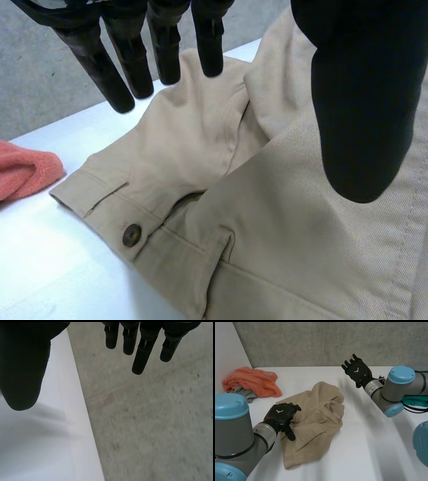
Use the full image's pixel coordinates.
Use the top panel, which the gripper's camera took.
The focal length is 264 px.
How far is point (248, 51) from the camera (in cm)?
71.9
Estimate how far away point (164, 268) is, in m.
0.202
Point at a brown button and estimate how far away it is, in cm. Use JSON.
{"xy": [131, 234], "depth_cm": 23.3}
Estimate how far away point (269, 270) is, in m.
0.172
